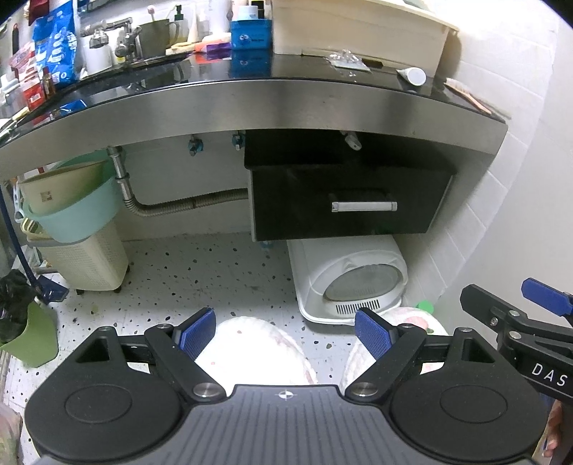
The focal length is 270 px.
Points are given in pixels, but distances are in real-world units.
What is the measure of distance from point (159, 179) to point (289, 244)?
0.559 metres

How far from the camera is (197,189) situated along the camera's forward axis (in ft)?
3.205

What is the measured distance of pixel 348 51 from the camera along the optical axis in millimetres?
380

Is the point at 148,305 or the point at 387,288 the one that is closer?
the point at 387,288

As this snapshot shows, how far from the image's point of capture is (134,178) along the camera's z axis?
0.889 metres

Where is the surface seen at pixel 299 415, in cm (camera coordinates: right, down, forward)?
(0.2, 3.8, 5.2)

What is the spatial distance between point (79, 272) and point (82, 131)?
2.373 feet

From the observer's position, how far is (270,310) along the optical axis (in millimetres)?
925

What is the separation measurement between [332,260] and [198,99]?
0.508m

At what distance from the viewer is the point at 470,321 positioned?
1.651 feet

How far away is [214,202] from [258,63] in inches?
20.49

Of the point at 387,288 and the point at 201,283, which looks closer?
the point at 387,288

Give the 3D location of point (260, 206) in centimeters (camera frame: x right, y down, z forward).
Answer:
(-5.6, -8.2, 52.9)

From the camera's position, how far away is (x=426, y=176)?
51.6 cm

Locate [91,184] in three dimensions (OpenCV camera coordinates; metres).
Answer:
(-0.549, -0.177, 0.583)

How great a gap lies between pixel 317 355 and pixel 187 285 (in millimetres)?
547

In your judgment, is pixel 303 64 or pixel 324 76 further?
pixel 303 64

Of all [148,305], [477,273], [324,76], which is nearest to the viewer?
[324,76]

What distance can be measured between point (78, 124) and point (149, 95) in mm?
128

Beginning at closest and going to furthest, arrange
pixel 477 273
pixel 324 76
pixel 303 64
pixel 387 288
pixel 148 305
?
pixel 324 76 → pixel 303 64 → pixel 477 273 → pixel 387 288 → pixel 148 305

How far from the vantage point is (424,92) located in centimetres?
32.9

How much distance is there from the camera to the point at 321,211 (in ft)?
1.817

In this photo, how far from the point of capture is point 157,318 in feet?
2.832
